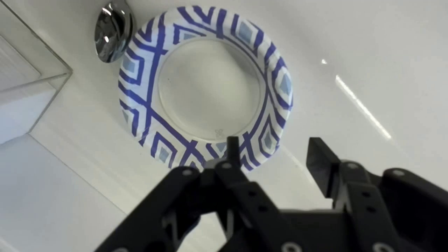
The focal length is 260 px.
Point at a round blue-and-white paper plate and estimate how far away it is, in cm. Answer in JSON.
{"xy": [204, 79], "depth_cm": 23.6}
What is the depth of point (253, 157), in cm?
22.7
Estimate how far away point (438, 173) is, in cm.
23.5
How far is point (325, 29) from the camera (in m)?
0.205
